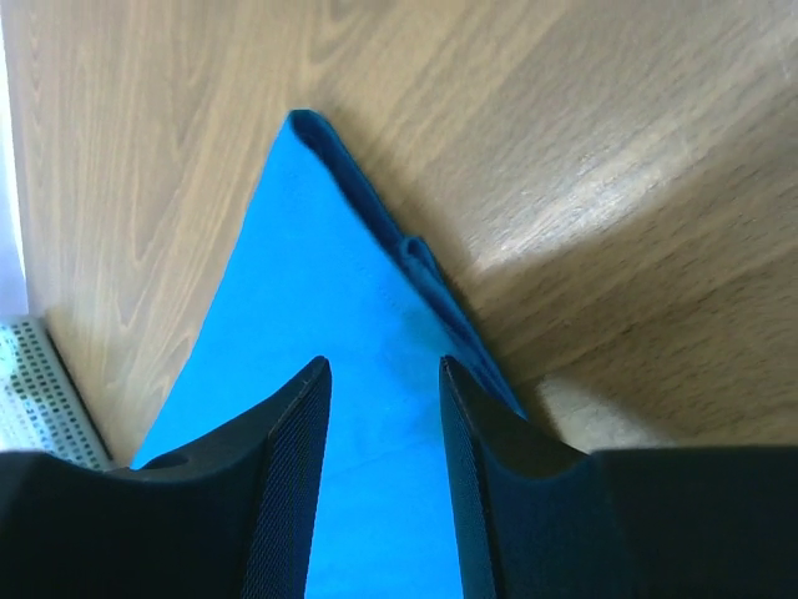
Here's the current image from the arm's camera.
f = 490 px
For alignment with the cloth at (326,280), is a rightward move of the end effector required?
no
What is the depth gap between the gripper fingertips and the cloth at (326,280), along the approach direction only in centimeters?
4.6
